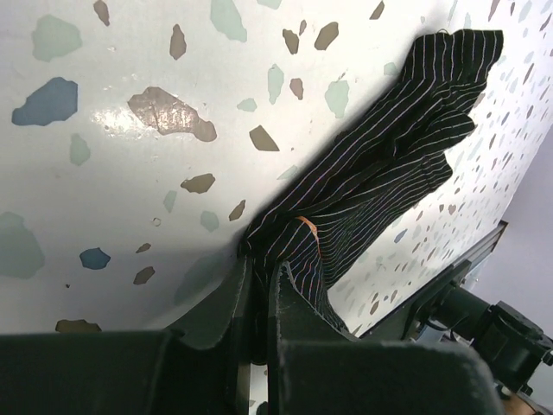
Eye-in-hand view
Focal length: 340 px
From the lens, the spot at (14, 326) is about 0.099 m away.
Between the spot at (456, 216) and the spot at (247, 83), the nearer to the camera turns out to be the spot at (247, 83).
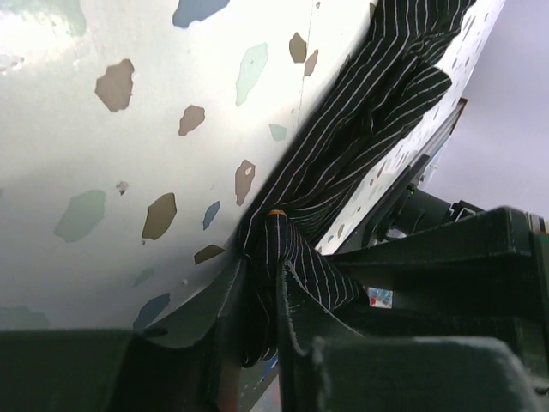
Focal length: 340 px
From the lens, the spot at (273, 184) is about 0.149 m away.
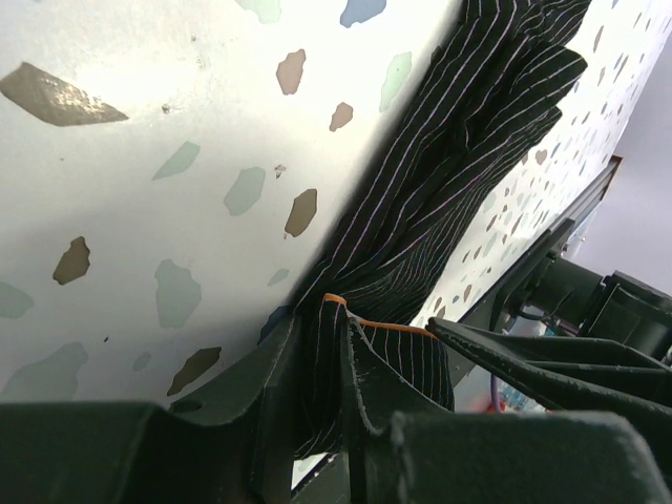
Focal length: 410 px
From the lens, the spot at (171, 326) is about 0.109 m away.
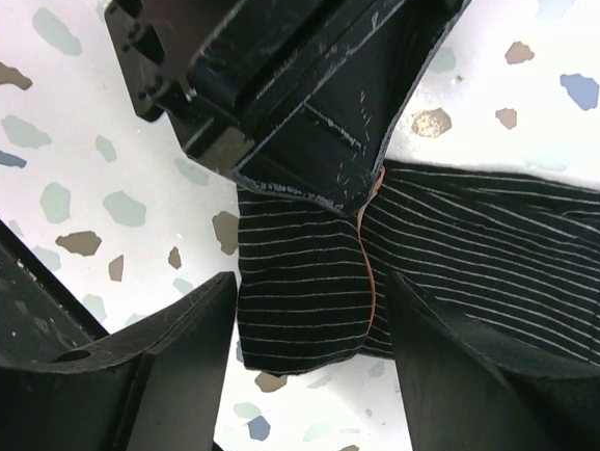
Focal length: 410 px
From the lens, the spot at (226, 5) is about 0.062 m away.
